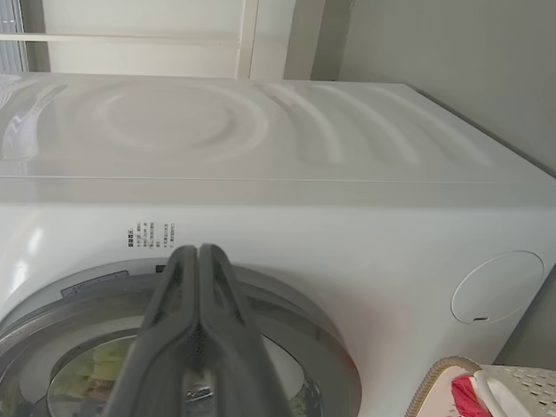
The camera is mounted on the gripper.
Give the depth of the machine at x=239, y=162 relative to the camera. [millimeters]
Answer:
around 443mm
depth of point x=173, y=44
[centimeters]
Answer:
around 98.8cm
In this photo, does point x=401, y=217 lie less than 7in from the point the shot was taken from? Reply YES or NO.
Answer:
NO
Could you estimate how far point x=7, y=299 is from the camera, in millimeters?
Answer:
around 393mm
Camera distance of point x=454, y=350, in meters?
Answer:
around 0.555m
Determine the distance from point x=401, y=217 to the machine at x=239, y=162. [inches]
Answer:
around 6.2in
